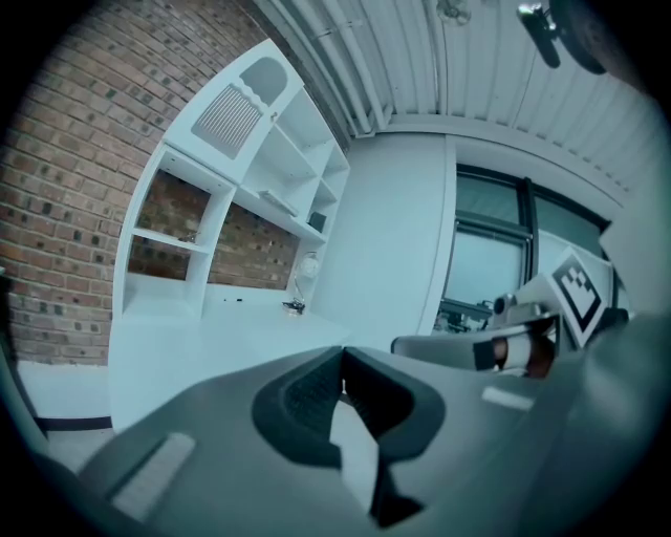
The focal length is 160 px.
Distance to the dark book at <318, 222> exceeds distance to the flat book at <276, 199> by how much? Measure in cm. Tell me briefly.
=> Estimated 40.8 centimeters.
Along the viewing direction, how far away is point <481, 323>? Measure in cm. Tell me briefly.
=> About 107.6 centimeters from the camera.
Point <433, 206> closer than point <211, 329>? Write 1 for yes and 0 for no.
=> 0
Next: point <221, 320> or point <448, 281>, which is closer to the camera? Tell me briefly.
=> It's point <221, 320>.
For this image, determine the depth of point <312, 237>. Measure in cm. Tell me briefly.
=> 107.2 centimeters, roughly.
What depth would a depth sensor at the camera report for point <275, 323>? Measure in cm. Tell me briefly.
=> Its depth is about 69.6 centimeters.
